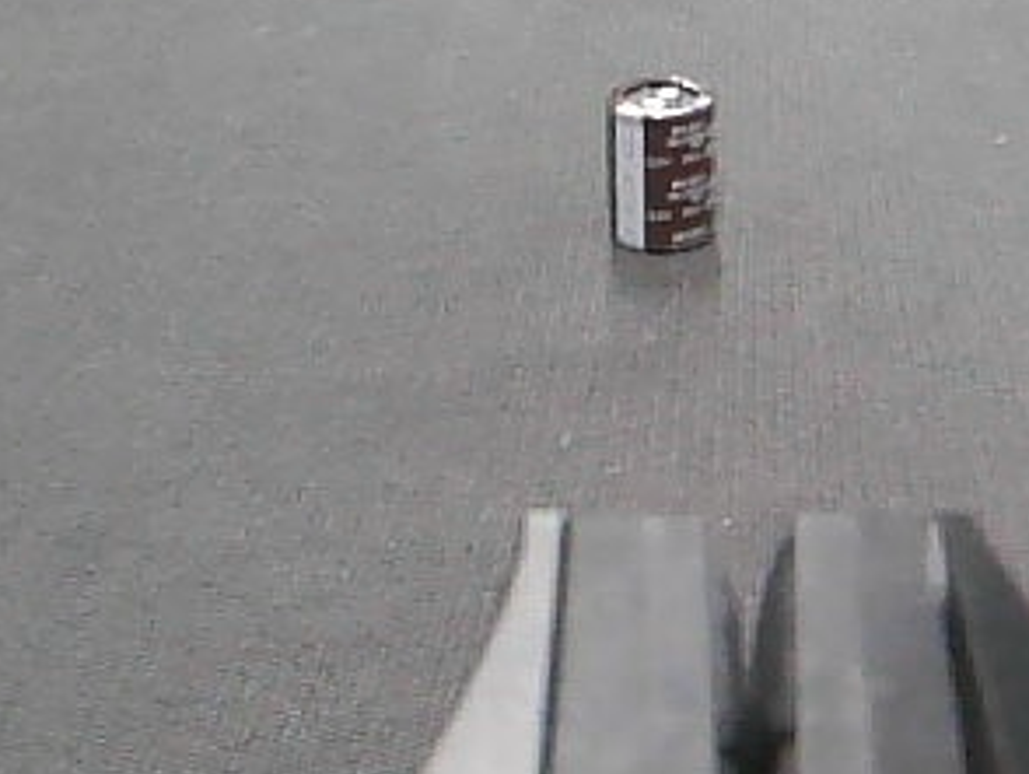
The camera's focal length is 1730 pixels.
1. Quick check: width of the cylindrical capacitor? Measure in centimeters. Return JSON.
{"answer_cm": 2.9}
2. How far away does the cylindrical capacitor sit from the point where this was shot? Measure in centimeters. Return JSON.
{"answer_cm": 46.6}
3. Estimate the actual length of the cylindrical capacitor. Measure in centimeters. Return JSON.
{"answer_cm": 4.8}
